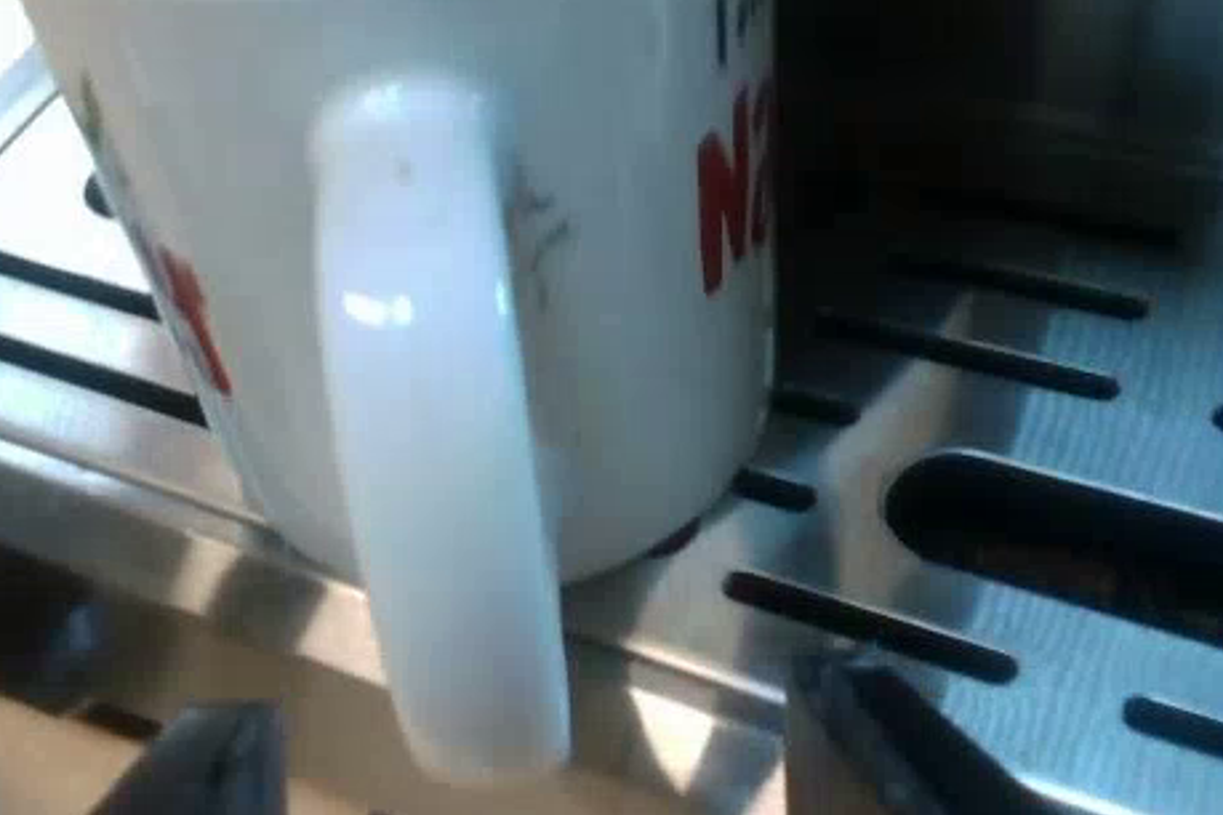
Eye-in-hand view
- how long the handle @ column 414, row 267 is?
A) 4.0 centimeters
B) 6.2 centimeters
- B)
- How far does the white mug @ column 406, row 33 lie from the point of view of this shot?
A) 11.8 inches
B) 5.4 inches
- B)
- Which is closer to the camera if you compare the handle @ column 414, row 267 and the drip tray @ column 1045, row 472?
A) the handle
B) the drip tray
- A)
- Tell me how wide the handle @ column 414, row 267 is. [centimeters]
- 1.5 centimeters
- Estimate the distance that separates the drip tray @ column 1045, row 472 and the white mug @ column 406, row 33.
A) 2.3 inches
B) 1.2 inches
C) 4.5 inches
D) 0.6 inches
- C)
